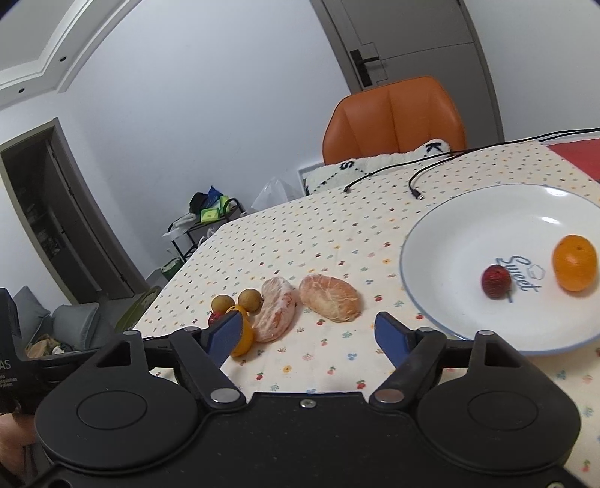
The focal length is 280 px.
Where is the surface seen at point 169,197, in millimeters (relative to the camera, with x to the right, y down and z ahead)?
(-1140, -421, 2085)

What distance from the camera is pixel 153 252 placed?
8.124 ft

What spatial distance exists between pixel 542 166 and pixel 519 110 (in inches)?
46.29

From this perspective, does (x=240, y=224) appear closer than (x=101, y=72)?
Yes

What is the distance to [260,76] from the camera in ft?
4.86

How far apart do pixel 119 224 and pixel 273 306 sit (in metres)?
2.75

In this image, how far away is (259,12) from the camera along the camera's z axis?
123.8 centimetres

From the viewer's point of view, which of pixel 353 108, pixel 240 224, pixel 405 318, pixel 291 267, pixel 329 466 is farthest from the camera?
pixel 353 108

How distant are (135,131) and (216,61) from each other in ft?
3.00

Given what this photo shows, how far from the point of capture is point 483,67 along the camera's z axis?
45.15 inches

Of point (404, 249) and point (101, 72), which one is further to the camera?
point (101, 72)

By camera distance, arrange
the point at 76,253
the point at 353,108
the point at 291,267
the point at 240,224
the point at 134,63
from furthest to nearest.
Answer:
1. the point at 76,253
2. the point at 134,63
3. the point at 353,108
4. the point at 240,224
5. the point at 291,267

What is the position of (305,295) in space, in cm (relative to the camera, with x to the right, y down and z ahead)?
(-0.2, 4.5, 27.0)

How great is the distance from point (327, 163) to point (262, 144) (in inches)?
39.09

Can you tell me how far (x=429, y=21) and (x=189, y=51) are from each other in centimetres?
152.2

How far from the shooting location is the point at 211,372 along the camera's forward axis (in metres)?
0.07

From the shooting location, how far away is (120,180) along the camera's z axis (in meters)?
2.08

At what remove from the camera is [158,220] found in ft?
7.34

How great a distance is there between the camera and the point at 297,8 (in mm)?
1197

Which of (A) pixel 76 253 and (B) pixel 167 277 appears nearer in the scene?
(B) pixel 167 277

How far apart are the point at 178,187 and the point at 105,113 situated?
1028 millimetres

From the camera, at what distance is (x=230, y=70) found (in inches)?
58.39

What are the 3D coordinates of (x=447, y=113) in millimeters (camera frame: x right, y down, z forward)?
(376, -365, 628)
